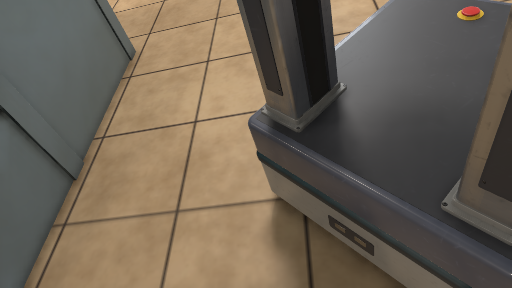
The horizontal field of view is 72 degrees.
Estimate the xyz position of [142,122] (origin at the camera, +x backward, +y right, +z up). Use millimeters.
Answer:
(-1193, -386, 73)

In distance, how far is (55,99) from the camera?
1051 millimetres

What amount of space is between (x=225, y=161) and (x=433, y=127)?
56.3 centimetres

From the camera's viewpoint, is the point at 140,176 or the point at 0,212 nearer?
the point at 0,212

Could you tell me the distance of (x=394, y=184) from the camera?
0.503m

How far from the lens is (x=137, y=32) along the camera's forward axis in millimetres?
1696

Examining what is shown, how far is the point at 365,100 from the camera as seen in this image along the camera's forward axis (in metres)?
0.632

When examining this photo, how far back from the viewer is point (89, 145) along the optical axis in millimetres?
1171

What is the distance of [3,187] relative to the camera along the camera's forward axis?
0.842 metres

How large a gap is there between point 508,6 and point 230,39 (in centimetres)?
95.7

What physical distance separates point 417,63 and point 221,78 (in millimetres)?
736

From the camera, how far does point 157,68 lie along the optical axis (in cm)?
141.5

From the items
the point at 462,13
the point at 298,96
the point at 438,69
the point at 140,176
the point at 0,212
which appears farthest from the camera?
the point at 140,176

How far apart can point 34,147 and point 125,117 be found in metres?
0.337

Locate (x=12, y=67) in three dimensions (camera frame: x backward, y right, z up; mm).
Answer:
(-918, -637, 200)

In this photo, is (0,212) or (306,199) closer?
(306,199)

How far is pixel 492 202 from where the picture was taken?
0.403 metres

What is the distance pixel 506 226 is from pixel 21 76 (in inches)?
43.32

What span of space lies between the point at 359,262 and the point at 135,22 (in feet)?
5.264

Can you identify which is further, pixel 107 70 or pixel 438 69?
pixel 107 70

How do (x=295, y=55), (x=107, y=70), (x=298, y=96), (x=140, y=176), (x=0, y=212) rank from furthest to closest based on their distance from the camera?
1. (x=107, y=70)
2. (x=140, y=176)
3. (x=0, y=212)
4. (x=298, y=96)
5. (x=295, y=55)

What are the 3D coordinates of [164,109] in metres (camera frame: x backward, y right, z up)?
(-1.213, -0.317, 0.119)

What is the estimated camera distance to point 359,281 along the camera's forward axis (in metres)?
0.676
